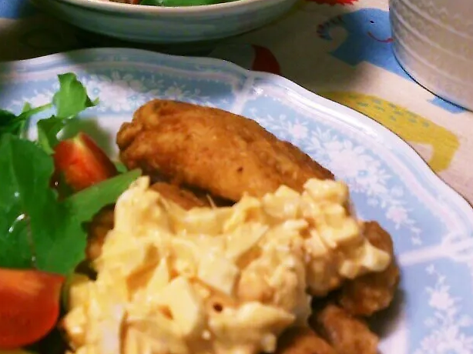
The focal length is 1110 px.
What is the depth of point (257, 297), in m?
0.318
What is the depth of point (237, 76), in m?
0.413
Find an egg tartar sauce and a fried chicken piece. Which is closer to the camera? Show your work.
Egg tartar sauce: at (211, 281), depth: about 31.6 cm
Fried chicken piece: at (212, 151), depth: about 37.0 cm
Depths: 31.6 < 37.0
Answer: egg tartar sauce
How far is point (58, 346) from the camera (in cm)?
32.9
